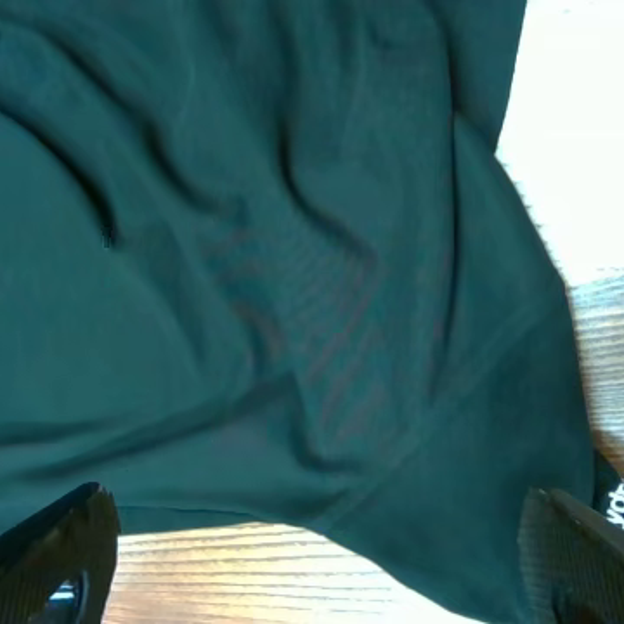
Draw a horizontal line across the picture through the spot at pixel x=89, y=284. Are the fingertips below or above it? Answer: In the picture, the fingertips are below the spot at pixel x=89, y=284.
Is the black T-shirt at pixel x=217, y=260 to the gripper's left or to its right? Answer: I'm going with left.
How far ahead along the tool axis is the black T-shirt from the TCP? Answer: 9.2 inches.
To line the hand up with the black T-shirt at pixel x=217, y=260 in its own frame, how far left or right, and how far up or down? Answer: Shift 2.3 inches to the left and 1.5 inches down.
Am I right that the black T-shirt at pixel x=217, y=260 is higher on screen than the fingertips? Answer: Yes.
